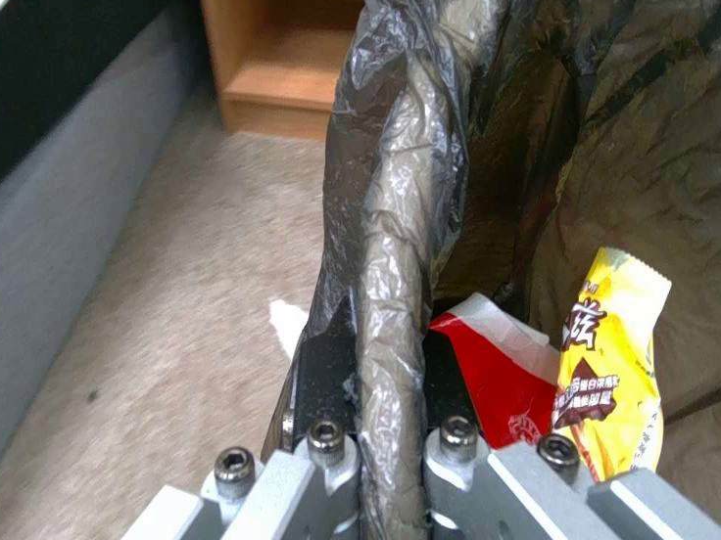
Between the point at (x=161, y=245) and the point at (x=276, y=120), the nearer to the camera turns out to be the point at (x=161, y=245).
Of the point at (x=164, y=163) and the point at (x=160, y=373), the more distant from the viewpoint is the point at (x=164, y=163).
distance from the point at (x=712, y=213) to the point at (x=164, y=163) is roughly 0.728 m
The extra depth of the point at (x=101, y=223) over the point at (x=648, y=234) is 0.412 m.
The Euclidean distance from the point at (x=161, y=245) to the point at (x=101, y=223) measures 0.080 m.
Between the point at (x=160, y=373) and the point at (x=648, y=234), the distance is 0.510 m.
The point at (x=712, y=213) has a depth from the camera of 0.199 m.
